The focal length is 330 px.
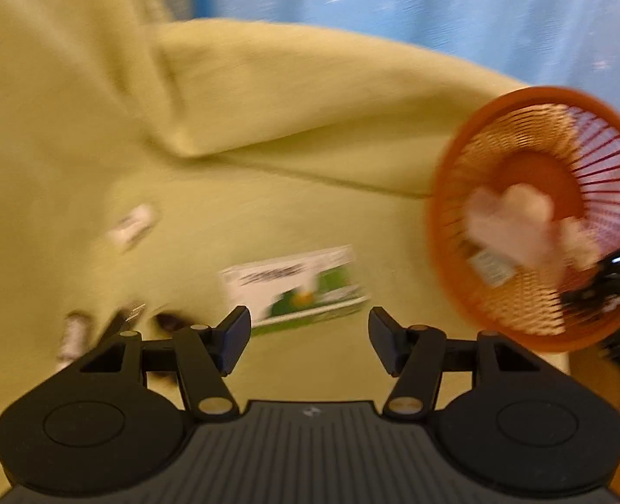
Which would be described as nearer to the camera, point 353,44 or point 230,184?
point 353,44

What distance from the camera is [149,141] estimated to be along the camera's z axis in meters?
0.331

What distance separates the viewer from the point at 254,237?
32.5 centimetres

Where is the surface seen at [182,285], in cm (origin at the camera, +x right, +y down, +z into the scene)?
(-11.8, 3.2, 28.6)

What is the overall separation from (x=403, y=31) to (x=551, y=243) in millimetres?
309

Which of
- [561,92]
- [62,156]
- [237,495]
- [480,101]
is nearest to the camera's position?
[237,495]

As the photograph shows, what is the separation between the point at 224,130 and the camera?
321 mm

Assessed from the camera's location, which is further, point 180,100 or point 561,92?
point 180,100

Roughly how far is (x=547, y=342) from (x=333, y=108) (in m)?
0.293

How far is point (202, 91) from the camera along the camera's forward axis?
29.4 cm

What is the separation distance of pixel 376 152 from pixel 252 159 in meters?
0.147

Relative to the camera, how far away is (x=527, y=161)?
302 mm

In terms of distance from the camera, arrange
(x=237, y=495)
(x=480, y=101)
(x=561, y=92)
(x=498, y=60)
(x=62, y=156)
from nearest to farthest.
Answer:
1. (x=237, y=495)
2. (x=561, y=92)
3. (x=62, y=156)
4. (x=480, y=101)
5. (x=498, y=60)

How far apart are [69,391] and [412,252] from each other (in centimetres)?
32.8

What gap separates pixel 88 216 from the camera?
0.271m

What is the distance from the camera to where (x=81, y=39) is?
0.574 feet

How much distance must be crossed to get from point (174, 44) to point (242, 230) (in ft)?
0.683

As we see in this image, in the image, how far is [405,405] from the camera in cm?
6.3

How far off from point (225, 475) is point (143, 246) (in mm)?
304

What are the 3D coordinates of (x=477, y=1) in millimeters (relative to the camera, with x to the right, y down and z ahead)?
(215, -319, 283)

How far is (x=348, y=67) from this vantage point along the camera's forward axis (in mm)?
266

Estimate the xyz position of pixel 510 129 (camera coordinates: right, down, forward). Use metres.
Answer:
(0.212, -0.128, 0.279)

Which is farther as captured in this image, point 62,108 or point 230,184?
point 230,184
